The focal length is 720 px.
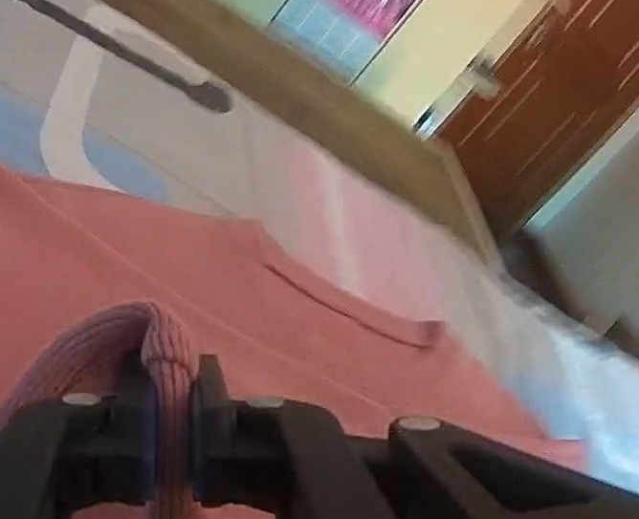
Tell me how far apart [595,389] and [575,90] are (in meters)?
3.14

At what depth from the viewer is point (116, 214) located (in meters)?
0.41

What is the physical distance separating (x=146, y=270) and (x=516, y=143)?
140.62 inches

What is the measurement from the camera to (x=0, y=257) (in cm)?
32.3

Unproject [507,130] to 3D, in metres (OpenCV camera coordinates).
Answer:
(1.016, -0.661, 3.647)

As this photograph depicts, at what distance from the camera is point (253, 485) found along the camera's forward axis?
10.6 cm

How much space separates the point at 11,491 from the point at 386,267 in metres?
0.55

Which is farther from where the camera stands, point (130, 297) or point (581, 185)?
point (581, 185)

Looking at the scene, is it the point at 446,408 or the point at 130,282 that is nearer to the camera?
the point at 130,282

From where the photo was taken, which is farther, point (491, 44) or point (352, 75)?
point (491, 44)

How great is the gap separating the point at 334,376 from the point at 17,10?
1.160 feet

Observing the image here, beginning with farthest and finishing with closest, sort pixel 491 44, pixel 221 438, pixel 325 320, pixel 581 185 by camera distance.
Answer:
pixel 581 185 → pixel 491 44 → pixel 325 320 → pixel 221 438

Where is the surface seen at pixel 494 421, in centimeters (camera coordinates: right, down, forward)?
(14.5, 13.1, 55.7)

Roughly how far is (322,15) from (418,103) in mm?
595

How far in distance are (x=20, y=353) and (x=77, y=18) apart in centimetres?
34.6

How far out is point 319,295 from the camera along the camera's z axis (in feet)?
1.65

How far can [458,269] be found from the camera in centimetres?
71.1

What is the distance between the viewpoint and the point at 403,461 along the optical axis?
0.10 meters

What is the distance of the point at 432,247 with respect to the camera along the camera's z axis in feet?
2.31

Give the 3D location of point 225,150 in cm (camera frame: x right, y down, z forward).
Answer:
(-7.4, -8.6, 55.4)

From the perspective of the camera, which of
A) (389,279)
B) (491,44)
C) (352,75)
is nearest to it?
(389,279)

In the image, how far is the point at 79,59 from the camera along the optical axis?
495mm

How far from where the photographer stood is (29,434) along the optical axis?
90 mm
